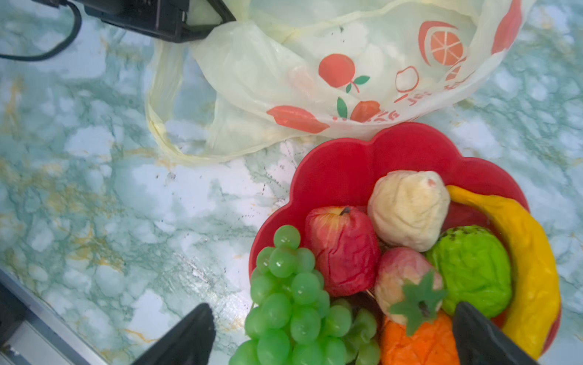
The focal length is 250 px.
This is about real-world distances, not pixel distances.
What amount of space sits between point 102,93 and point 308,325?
0.33 m

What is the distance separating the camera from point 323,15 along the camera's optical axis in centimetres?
30.6

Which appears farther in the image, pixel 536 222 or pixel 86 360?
pixel 86 360

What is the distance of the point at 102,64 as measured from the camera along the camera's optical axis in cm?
32.0

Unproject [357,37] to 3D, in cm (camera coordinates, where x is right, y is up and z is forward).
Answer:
(8.3, 16.9, 29.6)

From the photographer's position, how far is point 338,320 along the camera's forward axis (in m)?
0.17

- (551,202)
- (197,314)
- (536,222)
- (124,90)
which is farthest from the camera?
(124,90)

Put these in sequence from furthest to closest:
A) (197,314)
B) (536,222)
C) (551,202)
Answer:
(551,202) > (536,222) > (197,314)

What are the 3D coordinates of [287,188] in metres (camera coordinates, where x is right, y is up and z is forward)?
(-0.002, -0.005, 0.270)

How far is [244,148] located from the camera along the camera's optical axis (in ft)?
0.93

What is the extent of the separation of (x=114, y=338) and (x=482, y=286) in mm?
325

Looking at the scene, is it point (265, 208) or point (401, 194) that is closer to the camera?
point (401, 194)

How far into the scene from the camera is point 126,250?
0.28 metres

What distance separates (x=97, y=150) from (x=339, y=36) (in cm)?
30.0

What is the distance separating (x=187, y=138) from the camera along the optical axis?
29.2 cm

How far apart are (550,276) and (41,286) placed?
44.3 cm

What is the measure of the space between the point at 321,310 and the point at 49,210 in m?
0.30

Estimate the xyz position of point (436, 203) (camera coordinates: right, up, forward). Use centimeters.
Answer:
(11.2, -1.5, 17.7)

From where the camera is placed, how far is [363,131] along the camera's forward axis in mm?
228

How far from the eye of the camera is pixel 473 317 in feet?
0.25

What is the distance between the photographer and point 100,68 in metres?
0.32

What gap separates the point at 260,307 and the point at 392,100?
242mm

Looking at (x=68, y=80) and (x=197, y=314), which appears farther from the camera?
(x=68, y=80)
